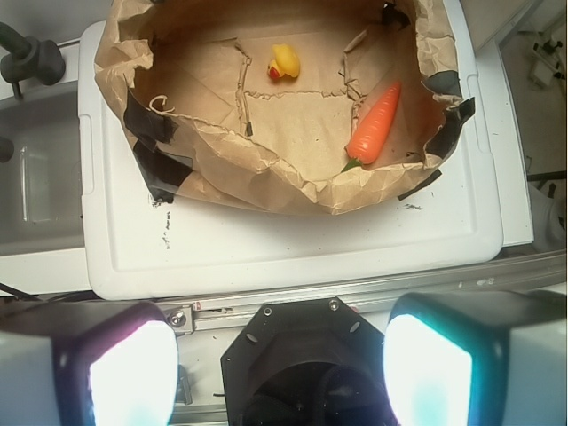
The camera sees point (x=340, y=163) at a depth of 28 cm.
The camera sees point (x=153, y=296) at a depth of 29 cm.
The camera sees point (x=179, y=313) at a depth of 28 cm.
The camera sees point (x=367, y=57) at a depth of 29 cm.
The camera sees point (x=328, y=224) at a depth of 28 cm.
